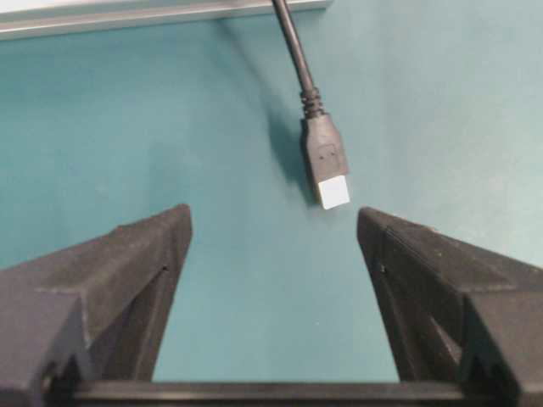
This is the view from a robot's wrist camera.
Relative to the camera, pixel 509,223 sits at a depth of 10.1 in.
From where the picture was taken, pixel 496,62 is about 10.1 in away.
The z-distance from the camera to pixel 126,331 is 5.1 in.
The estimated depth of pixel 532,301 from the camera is 3.6 in.
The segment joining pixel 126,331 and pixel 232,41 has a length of 5.8 in.
